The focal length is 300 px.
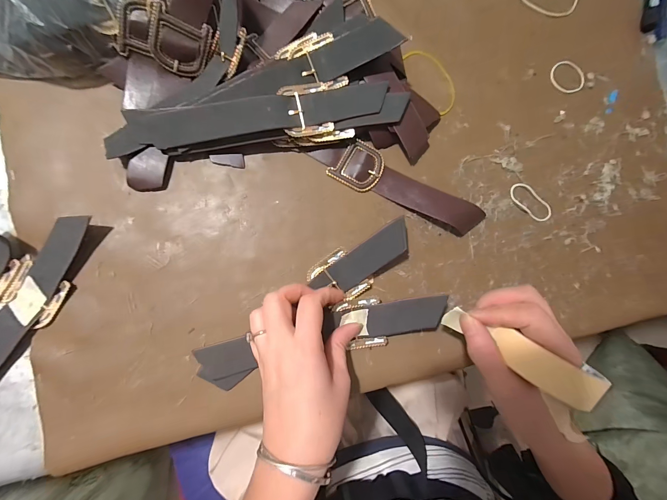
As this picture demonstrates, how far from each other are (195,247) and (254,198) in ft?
0.240

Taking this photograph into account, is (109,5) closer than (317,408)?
No

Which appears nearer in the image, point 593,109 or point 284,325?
point 284,325

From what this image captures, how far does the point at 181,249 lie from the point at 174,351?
94 millimetres

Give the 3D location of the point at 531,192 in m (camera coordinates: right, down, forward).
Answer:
(0.212, -0.061, 0.318)

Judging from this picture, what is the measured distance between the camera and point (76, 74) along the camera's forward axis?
11.08 inches

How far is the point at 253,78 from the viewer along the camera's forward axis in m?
0.271

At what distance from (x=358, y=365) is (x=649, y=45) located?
507 millimetres

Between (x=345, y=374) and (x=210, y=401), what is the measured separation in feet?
0.421

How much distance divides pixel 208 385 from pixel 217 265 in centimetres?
10.9

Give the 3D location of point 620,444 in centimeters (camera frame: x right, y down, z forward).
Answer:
(73.8, 50.3, 76.3)

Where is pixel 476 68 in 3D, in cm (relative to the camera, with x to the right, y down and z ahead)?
(16.2, -20.6, 33.6)

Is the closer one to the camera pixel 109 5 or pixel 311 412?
pixel 311 412

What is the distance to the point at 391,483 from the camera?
0.334m

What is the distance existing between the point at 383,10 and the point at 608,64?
0.270 meters

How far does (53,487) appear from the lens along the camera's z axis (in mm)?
555

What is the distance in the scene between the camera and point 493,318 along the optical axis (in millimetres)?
226

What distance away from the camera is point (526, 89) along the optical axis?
33.6 centimetres

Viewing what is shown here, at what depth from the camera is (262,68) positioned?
0.277 m

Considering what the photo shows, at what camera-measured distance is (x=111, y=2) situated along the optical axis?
253mm

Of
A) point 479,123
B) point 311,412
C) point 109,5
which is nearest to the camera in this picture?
point 311,412

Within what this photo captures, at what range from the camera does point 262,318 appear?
247 millimetres

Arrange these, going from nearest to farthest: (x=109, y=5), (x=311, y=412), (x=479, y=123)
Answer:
(x=311, y=412), (x=109, y=5), (x=479, y=123)
